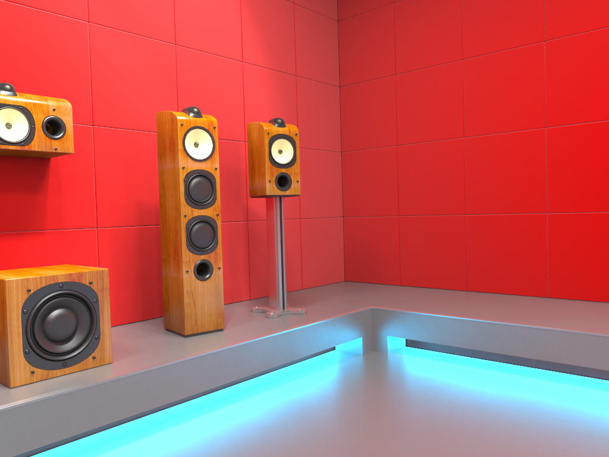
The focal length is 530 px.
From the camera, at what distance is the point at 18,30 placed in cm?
232

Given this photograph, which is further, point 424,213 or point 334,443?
point 424,213

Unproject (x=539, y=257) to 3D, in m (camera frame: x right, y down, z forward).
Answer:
(1.40, 0.17, 3.14)

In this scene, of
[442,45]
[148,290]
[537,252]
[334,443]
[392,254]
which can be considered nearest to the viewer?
[334,443]

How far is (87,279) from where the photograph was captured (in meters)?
1.92

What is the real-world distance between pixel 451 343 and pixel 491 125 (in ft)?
4.72

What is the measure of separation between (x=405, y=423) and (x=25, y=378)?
1.34 m

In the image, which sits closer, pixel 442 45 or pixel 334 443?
pixel 334 443

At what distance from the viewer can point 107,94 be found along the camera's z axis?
2.63 metres

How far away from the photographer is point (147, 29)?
2800 mm

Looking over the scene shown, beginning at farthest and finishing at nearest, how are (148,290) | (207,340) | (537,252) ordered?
(537,252) > (148,290) > (207,340)

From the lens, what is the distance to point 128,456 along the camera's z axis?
1.77m

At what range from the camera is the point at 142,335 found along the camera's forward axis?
2.44m

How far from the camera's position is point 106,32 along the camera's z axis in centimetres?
263

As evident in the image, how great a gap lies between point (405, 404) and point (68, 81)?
2.10m

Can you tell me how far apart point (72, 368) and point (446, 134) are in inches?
104

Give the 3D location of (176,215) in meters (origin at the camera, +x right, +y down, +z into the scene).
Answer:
(-0.58, -0.06, 2.39)

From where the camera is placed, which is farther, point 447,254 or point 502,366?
point 447,254

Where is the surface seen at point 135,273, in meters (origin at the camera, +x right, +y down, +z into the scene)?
(-0.88, 0.23, 2.75)

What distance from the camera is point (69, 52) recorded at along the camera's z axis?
2489 mm

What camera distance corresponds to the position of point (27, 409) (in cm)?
160

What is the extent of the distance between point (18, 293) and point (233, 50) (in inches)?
81.0

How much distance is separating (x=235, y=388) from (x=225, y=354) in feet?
1.05
